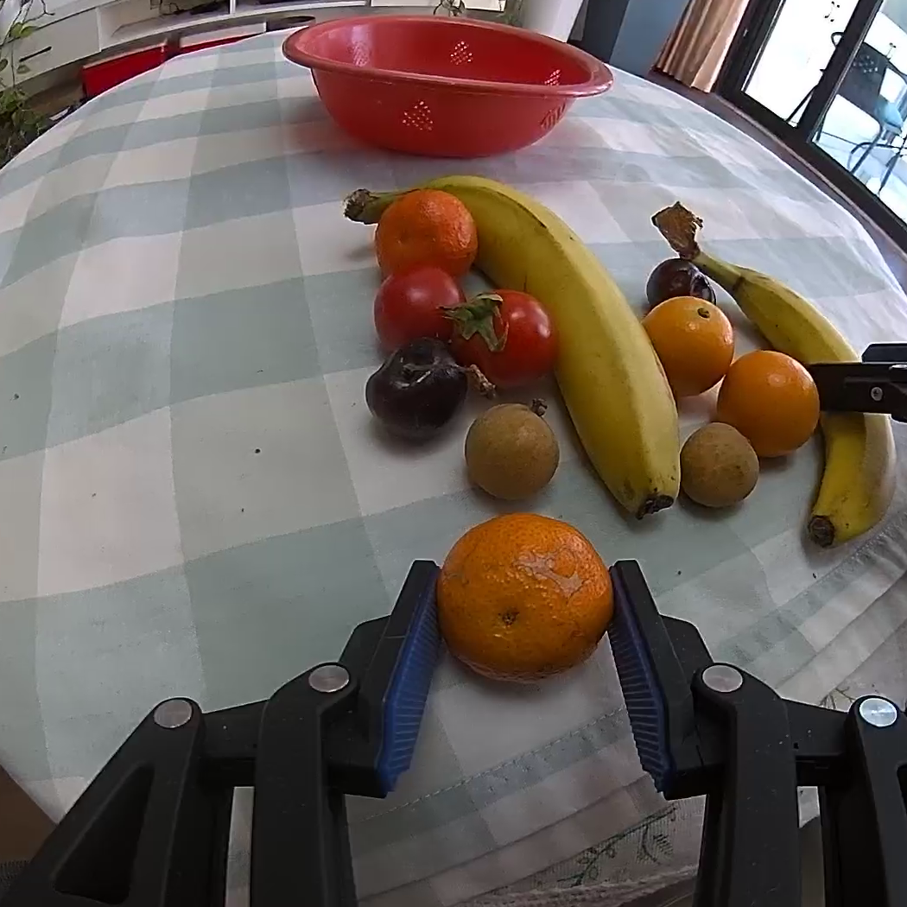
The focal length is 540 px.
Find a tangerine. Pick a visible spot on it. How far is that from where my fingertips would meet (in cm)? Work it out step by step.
Where the fingertips would meet: pixel (521, 580), depth ≈ 13.1 cm
Tangerine: pixel (525, 610), depth ≈ 10.1 cm
Forward = object depth - fingertip depth = 10.1 - 13.1 = -3.0 cm
Right of the fingertips ≈ 0.1 cm
Down from the fingertips ≈ -0.2 cm
Straight-line distance = sqrt(forward^2 + right^2 + down^2) = sqrt((-3.0)^2 + 0.1^2 + (-0.2)^2) = 3.0 cm
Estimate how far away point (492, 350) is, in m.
0.154
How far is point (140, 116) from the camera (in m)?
0.252
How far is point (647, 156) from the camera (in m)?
0.329
